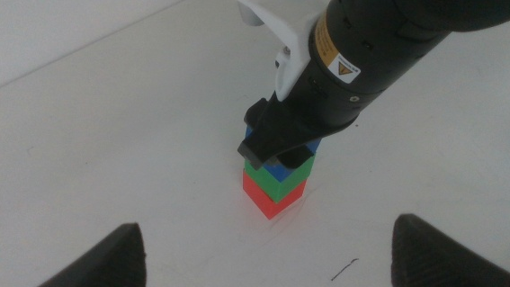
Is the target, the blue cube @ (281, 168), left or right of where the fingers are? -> right
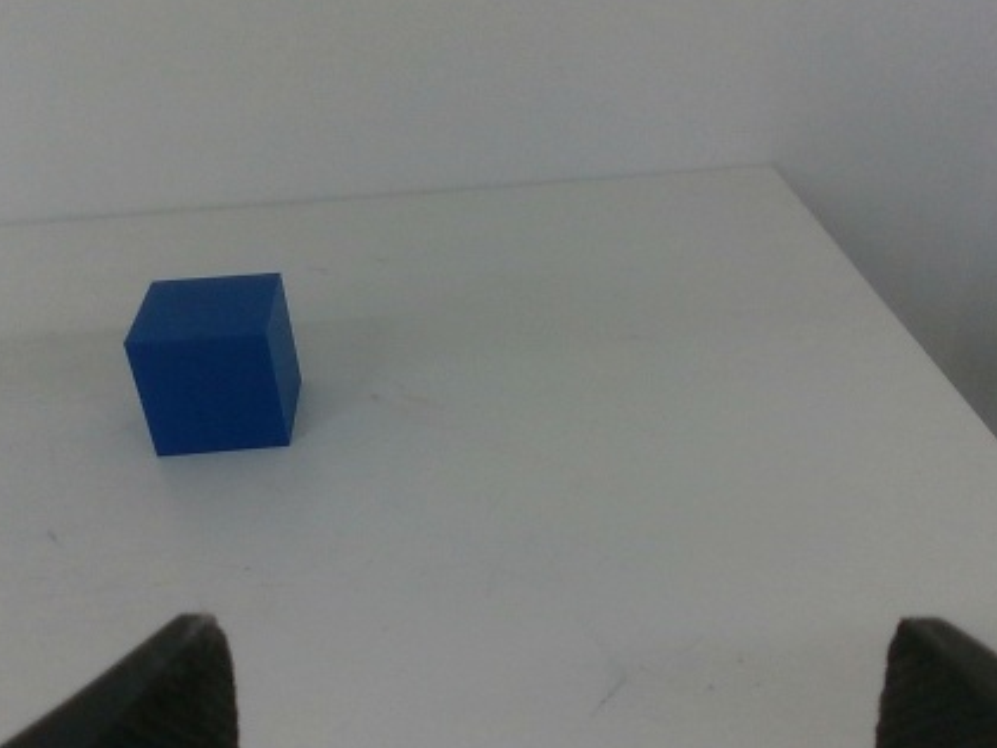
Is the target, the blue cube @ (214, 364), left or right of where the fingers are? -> left
